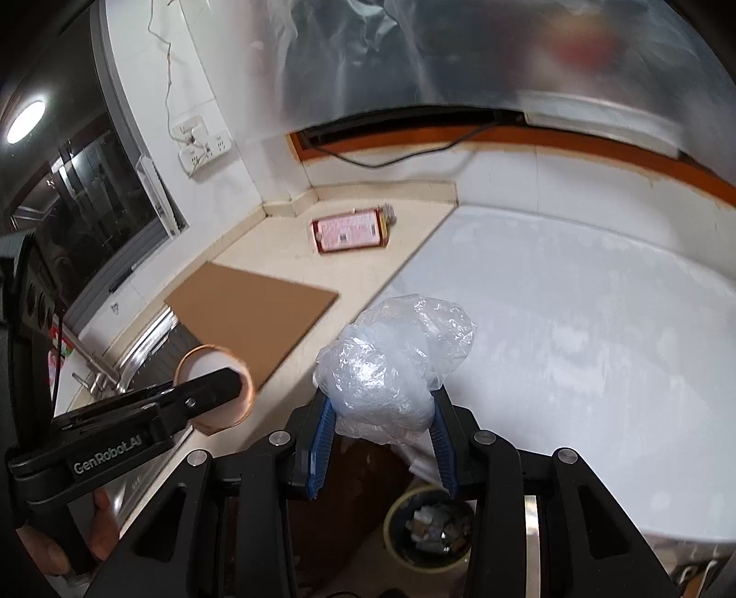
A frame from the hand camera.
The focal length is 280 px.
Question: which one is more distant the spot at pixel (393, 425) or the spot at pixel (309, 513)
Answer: the spot at pixel (309, 513)

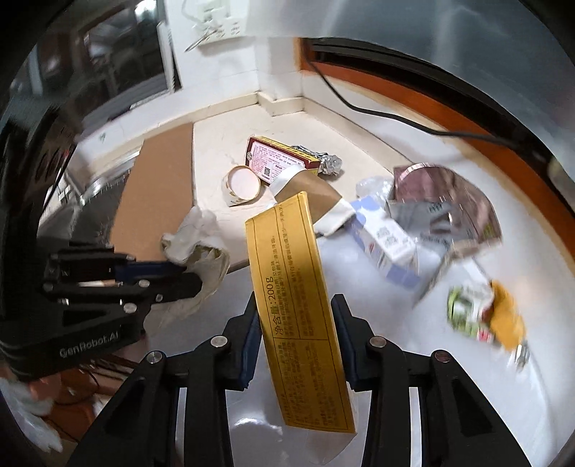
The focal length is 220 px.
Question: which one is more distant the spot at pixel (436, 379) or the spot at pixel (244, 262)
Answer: the spot at pixel (244, 262)

